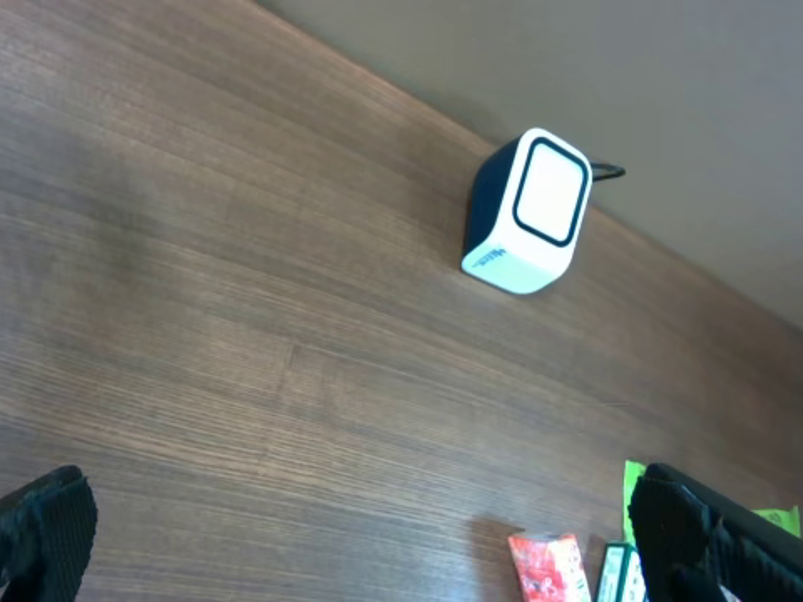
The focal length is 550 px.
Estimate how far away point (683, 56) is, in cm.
45.0
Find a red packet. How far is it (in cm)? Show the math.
Position in the image: (549, 562)
Opposite edges: (517, 567), (583, 567)
Span in pixels = 583 - 517 = 66 px
Actual span ~ 4.9 cm
Depth = focal length * actual span / span in pixels = 550 * 4.9 / 66 = 40.8 cm
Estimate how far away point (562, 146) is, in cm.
47.5
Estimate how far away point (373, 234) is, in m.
0.460
